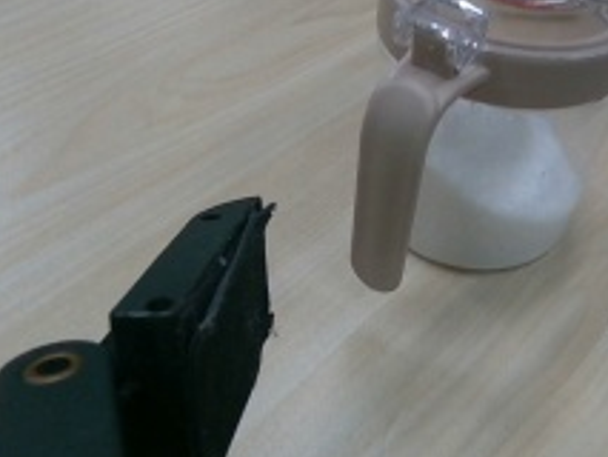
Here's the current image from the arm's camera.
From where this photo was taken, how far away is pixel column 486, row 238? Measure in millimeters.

~206mm

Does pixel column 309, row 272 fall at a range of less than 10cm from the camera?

No

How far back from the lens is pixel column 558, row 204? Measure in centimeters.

~20.2cm

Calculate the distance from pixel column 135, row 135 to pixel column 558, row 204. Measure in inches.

~6.8in

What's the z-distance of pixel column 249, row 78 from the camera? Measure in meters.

~0.296m

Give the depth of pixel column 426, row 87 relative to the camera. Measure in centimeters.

~14.5cm

